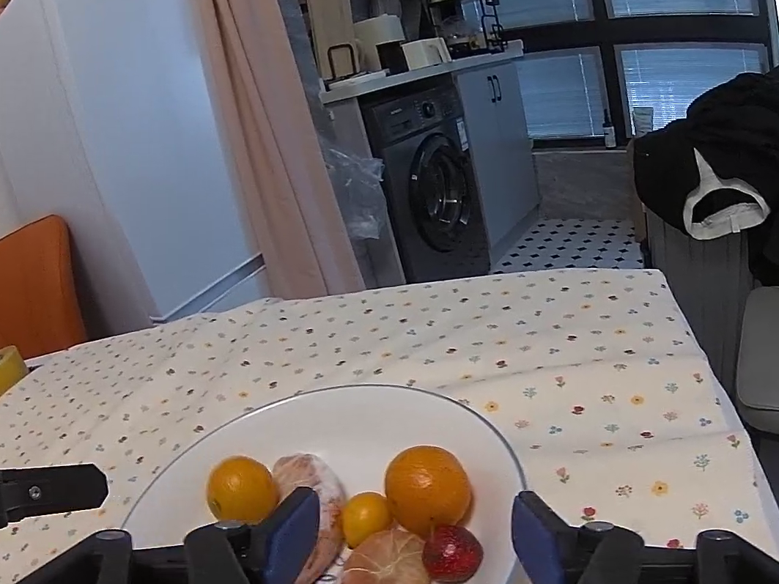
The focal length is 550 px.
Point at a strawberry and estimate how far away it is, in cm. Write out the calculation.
Pixel: (453, 551)
Endpoints: (423, 555), (483, 555)
Apparent size = 483 - 423 = 60 px
Actual size ~ 2.6 cm
Depth = focal length * actual size / apparent size = 550 * 2.6 / 60 = 23.8 cm
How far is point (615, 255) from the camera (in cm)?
220.1
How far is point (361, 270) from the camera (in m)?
1.608
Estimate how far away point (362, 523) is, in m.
0.250
